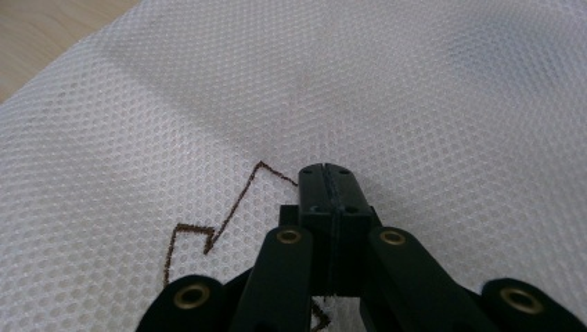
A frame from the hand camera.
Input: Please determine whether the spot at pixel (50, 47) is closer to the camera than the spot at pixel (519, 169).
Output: no
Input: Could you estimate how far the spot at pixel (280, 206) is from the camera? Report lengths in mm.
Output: 113
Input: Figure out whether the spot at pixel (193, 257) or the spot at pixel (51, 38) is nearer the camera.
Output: spot at pixel (193, 257)
